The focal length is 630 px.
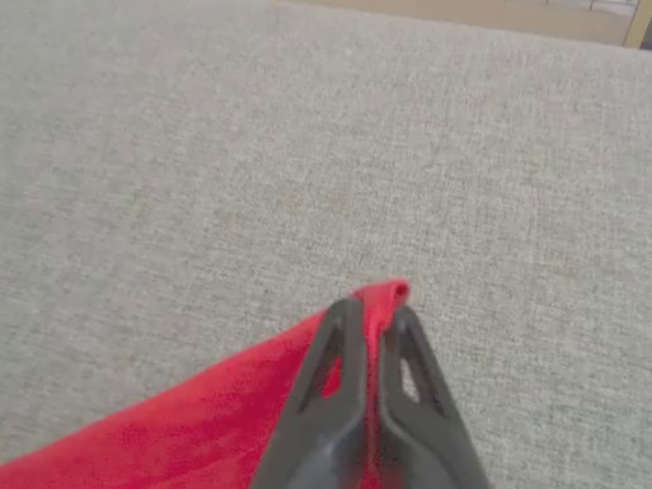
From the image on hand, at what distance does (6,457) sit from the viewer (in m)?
0.146

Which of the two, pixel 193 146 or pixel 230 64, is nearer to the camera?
pixel 193 146

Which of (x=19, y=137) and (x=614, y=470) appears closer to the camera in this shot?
(x=614, y=470)

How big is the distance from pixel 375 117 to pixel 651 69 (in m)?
0.106

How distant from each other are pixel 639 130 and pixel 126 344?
0.175 meters

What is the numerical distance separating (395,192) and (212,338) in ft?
0.233

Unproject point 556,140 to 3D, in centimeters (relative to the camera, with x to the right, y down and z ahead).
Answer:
(7.6, -3.4, 20.5)

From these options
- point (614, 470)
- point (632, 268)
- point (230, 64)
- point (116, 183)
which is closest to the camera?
point (614, 470)

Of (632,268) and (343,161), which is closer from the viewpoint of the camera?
(632,268)

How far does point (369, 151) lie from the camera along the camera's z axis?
0.670 feet

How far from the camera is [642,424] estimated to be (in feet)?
0.466

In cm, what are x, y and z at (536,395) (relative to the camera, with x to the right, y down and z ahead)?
(5.1, 3.6, 14.8)

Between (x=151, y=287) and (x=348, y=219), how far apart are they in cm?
5.9

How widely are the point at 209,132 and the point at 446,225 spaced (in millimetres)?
87

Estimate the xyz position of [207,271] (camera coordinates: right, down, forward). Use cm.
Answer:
(-3.3, 0.8, 17.6)

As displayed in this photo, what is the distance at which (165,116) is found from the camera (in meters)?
0.220

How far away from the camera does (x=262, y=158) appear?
0.669ft

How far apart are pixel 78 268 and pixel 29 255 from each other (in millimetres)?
16

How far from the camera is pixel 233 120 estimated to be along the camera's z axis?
8.56 inches

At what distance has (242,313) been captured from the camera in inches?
6.55

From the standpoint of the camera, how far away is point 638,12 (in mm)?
701

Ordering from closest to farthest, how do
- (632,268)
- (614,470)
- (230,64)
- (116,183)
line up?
1. (614,470)
2. (632,268)
3. (116,183)
4. (230,64)

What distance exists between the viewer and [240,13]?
0.867 ft
